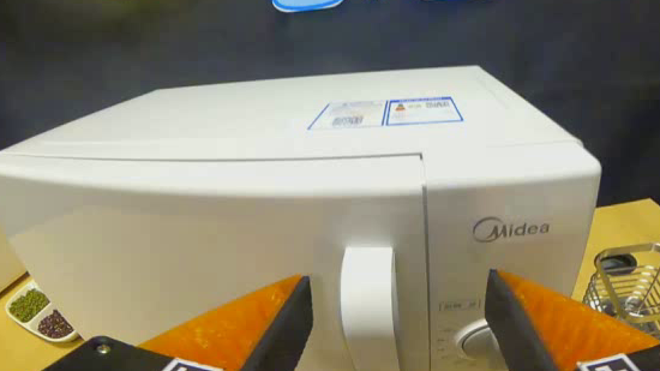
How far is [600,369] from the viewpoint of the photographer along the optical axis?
6.7 cm

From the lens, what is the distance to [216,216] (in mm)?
160

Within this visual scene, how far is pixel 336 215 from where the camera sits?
149 millimetres

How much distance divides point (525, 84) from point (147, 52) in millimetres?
629

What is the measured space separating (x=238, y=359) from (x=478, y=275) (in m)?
0.104

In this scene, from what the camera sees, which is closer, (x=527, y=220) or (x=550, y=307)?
(x=550, y=307)

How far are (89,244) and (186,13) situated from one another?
523 millimetres

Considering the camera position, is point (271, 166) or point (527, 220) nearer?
point (527, 220)

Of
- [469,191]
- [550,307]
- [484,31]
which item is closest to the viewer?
[550,307]

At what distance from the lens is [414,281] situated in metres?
0.160

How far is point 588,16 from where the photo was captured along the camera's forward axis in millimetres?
449

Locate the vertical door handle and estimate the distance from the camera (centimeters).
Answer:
[375, 331], 14.5 centimeters

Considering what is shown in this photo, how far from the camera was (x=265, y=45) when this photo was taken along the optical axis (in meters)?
0.566

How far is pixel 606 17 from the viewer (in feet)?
1.447

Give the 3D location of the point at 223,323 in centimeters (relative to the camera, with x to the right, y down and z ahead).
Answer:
(-3.6, 5.2, 11.8)

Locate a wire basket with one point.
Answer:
(642,283)

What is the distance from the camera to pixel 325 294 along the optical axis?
171mm

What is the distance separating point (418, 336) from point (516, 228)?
84mm

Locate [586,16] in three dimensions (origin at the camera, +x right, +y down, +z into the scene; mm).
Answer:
(386, -287, 451)

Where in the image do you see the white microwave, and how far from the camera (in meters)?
(294, 229), 0.155 meters
